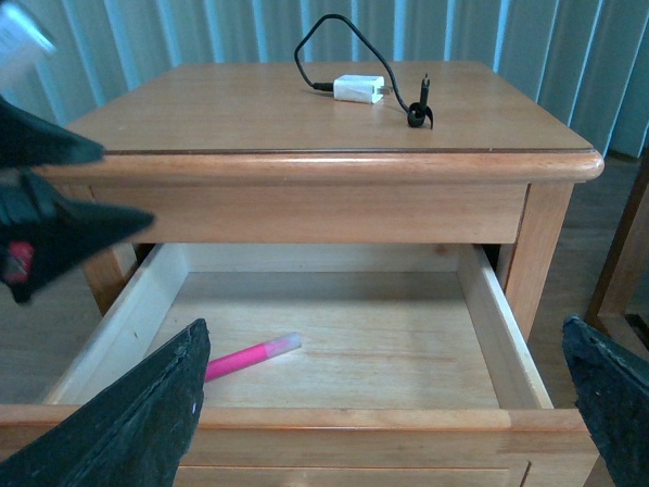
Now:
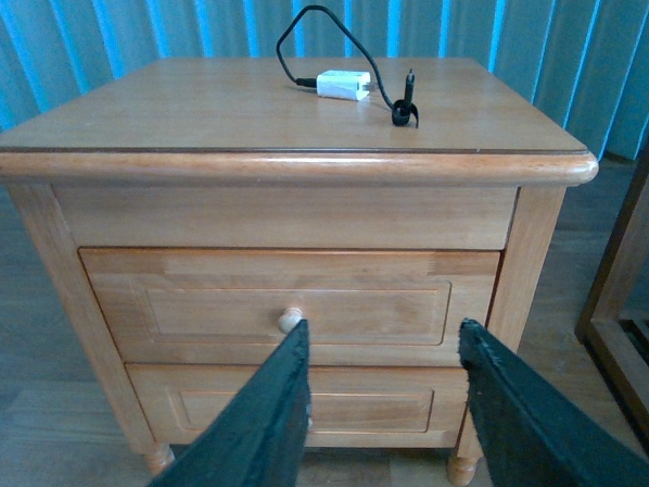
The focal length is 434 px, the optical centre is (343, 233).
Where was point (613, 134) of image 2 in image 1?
[617, 133]
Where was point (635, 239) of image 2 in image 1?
[640, 236]
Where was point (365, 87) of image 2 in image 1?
[379, 91]
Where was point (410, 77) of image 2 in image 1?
[426, 81]
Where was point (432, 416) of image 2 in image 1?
hidden
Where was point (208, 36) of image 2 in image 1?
[218, 42]
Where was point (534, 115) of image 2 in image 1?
[542, 116]
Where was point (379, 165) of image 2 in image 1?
[398, 164]
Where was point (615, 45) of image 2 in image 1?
[618, 46]
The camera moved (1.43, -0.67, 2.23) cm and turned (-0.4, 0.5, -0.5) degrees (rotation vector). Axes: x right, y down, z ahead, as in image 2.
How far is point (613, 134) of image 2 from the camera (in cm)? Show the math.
Same point in image 1: (617, 133)
Lens distortion: small
With the camera's turn undone = (617, 133) rotated by (0.4, -0.5, 0.5) degrees = (613, 133)
Parallax in y = 133 - 134 = -1 px, too small to triangulate
Estimated depth ≈ 149.6 cm
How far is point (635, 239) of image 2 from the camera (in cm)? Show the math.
Same point in image 1: (640, 236)
Lens distortion: small
With the camera's turn undone = (640, 236) rotated by (0.4, -0.5, 0.5) degrees = (634, 236)
Parallax in y = 236 - 239 = -3 px, too small to triangulate
Estimated depth ≈ 69.9 cm
